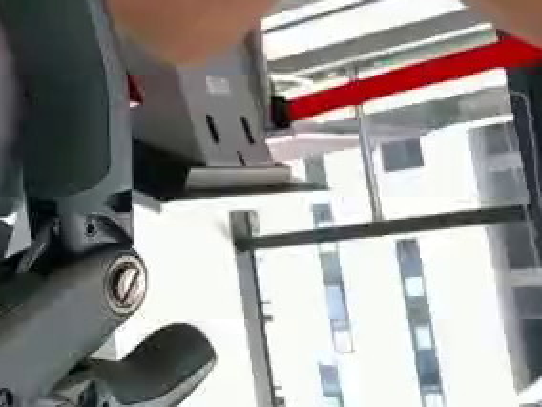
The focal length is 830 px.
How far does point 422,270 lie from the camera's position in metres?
3.920

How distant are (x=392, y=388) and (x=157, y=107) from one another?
2933 mm

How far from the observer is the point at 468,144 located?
12.703 feet

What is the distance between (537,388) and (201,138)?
2874 millimetres

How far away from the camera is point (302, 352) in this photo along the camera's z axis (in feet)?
13.458

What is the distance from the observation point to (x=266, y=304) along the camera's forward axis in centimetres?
415.6

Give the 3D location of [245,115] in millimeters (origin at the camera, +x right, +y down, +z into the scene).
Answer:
(-47, -149, 1419)

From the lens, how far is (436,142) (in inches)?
154.39

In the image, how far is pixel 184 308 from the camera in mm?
3678

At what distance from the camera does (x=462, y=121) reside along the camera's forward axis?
387.5 cm

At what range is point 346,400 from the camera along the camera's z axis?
404.4 cm

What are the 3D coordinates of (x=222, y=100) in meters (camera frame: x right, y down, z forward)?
(-0.082, -0.169, 1.366)

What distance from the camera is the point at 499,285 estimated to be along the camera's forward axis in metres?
3.811

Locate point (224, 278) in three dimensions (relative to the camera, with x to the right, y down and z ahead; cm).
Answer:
(-23.3, 34.7, 397.7)
